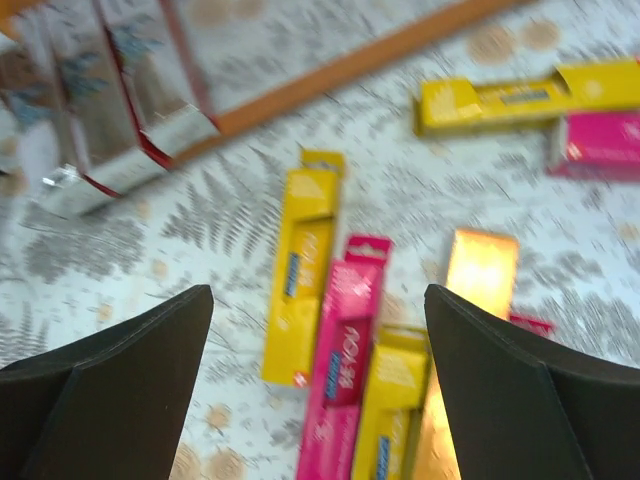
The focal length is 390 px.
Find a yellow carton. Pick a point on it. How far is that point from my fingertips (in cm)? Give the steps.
Where the fingertips would meet: pixel (316, 295), depth ≈ 14.9 cm
Yellow carton: pixel (312, 190), depth ≈ 29.5 cm
Ahead = object depth - fingertip depth = 29.5 - 14.9 = 14.6 cm
Right of the fingertips ≈ -0.5 cm
Down from the fingertips ≈ -5.9 cm
Straight-line distance = √(ahead² + right² + down²) = √(14.6² + (-0.5)² + (-5.9)²) = 15.8 cm
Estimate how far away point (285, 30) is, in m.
0.36
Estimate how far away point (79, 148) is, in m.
0.29
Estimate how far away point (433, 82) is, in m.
0.29
